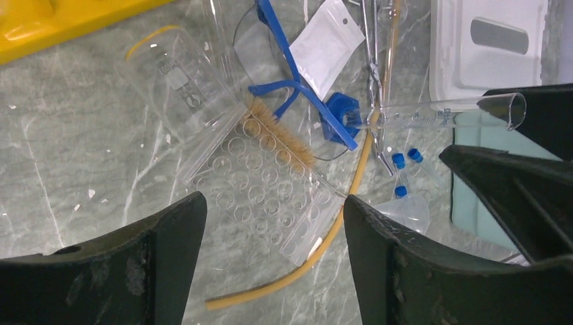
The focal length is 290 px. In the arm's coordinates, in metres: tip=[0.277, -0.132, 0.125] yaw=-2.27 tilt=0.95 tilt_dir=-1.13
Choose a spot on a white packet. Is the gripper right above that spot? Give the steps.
White packet: at (329, 40)
Going straight down, the gripper lands at: (209, 176)
Offset right in the picture ≈ 0.119 m
Offset up in the picture ≈ 0.134 m
Picture right, in the arm's axes = (cos(yaw), sin(yaw)) = (cos(-2.27), sin(-2.27)) = (-0.644, -0.765)
Picture up, in the arm's axes = (-sin(yaw), cos(yaw)) = (0.765, -0.644)
Move = offset right × picture right + offset up × picture up = 0.119 × (-0.644, -0.765) + 0.134 × (0.765, -0.644) = (0.026, -0.177) m
Target = tip + move = (0.277, -0.132) + (0.026, -0.177) = (0.303, -0.309) m
Length of the move = √(0.026² + (-0.177)²) = 0.179 m
Lined up (within 0.02 m)? 0.179 ≥ 0.02, so no
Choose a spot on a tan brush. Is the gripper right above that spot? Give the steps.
Tan brush: at (273, 131)
Going straight down, the gripper lands at: (209, 176)
Offset right in the picture ≈ 0.052 m
Offset up in the picture ≈ 0.040 m
Picture right, in the arm's axes = (cos(yaw), sin(yaw)) = (cos(-2.27), sin(-2.27)) = (-0.644, -0.765)
Picture up, in the arm's axes = (-sin(yaw), cos(yaw)) = (0.765, -0.644)
Move = offset right × picture right + offset up × picture up = 0.052 × (-0.644, -0.765) + 0.040 × (0.765, -0.644) = (-0.003, -0.066) m
Target = tip + move = (0.277, -0.132) + (-0.003, -0.066) = (0.274, -0.198) m
Length of the move = √((-0.003)² + (-0.066)²) = 0.066 m
Lined up (within 0.02 m)? 0.066 ≥ 0.02, so no
